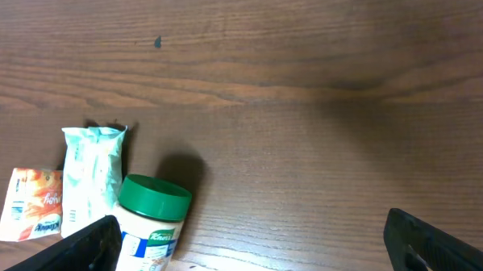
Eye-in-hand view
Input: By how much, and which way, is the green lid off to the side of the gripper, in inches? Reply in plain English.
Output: About 3.3 inches left, I think.
